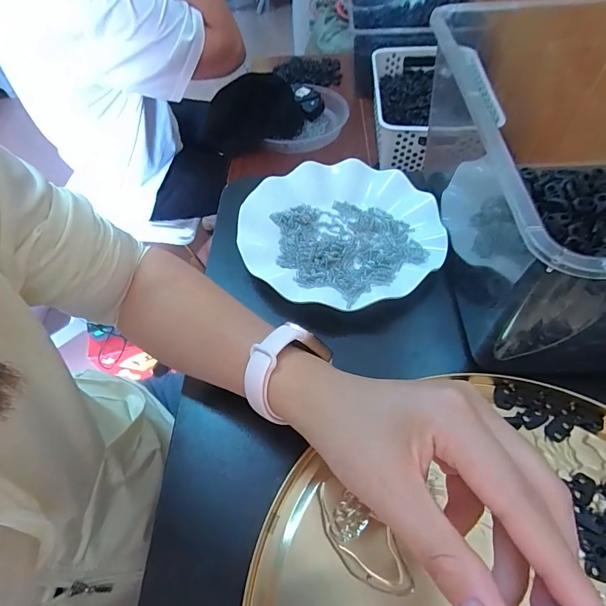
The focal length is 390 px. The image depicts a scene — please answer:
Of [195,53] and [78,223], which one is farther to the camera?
[195,53]

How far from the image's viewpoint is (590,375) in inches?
11.57

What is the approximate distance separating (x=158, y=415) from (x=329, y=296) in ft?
0.86

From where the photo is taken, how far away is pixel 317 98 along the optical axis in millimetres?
864

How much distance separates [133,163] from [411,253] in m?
0.81

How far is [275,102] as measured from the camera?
2.673 feet

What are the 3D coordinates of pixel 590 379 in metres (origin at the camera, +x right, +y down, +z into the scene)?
(0.210, 0.056, 0.291)

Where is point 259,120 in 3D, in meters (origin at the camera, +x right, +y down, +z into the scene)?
(-0.092, -0.390, 0.838)

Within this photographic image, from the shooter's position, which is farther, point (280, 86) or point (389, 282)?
point (280, 86)

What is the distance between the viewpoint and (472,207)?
382 mm

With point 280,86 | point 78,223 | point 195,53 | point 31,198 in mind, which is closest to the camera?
point 31,198

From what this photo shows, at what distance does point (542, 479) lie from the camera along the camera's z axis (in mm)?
148

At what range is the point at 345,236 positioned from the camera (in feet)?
1.25

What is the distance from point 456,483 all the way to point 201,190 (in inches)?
37.48

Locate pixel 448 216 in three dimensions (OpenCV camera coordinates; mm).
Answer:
(135, -80, 368)

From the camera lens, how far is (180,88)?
2.273 ft

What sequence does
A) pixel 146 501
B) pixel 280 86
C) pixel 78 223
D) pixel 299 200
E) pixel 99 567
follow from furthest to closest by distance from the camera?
pixel 280 86 > pixel 299 200 > pixel 146 501 > pixel 99 567 > pixel 78 223

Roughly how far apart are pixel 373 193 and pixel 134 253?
240mm

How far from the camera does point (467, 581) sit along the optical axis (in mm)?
131

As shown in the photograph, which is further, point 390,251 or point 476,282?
point 390,251

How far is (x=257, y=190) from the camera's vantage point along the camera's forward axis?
0.40 m

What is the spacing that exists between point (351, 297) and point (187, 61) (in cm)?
57.9

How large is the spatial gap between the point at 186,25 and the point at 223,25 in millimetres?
67
